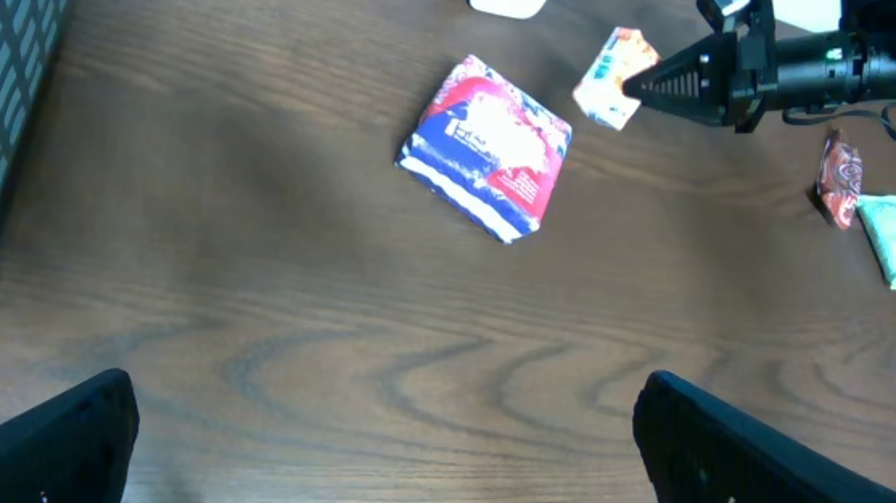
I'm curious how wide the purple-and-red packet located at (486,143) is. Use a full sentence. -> Side to side, the width of the purple-and-red packet located at (486,143) is about 0.137 metres.
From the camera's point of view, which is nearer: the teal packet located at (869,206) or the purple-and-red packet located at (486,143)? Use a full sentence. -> Between the teal packet located at (869,206) and the purple-and-red packet located at (486,143), the one that comes first in depth is the purple-and-red packet.
